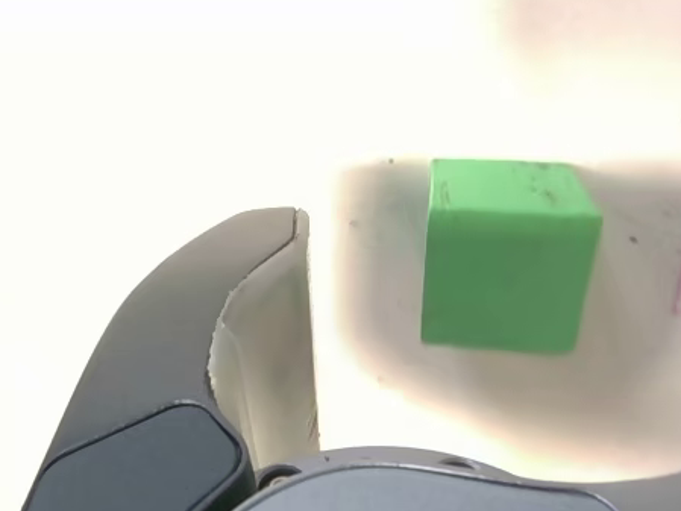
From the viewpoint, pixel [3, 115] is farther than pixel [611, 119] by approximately 3.0 centimeters.
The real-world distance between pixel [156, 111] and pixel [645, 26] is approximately 13.8 centimeters.
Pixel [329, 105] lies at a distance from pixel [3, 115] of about 11.3 centimeters.
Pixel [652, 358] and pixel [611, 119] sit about 7.9 centimeters from each other.
